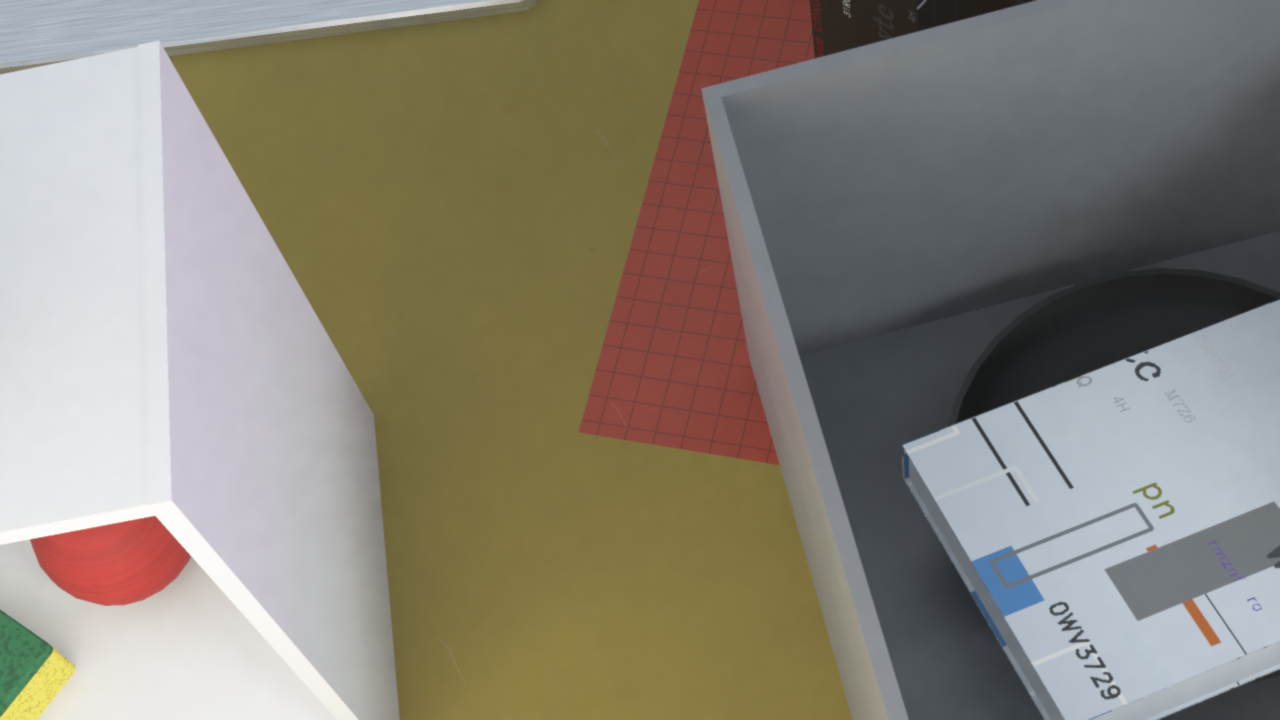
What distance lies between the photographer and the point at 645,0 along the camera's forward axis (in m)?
1.032

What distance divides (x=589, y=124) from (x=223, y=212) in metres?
0.315

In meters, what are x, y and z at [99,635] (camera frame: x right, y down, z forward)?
(-0.249, 0.127, 0.892)

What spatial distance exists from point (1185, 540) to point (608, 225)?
0.342 m

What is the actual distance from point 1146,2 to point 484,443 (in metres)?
0.369

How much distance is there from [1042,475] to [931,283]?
0.134 m

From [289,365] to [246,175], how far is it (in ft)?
0.859

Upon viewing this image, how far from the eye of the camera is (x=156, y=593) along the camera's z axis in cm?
89.8

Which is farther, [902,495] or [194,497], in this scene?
[902,495]

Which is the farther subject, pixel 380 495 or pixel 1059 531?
pixel 380 495

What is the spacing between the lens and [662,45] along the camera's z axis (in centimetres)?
101.7

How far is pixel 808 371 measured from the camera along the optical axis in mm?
912

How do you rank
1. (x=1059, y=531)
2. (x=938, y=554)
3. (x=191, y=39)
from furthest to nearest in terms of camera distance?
(x=191, y=39) → (x=938, y=554) → (x=1059, y=531)

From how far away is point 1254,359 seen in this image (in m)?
0.804

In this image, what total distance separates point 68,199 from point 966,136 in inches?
13.93

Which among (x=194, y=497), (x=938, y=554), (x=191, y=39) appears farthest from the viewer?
(x=191, y=39)

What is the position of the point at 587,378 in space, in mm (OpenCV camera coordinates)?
(-25, 9, 930)

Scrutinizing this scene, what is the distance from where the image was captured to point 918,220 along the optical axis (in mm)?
834

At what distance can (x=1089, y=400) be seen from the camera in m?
0.802

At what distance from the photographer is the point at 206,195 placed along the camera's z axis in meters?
0.700

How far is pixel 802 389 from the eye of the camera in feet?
2.182

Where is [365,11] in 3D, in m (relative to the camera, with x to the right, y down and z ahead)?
(-0.147, -0.187, 1.039)
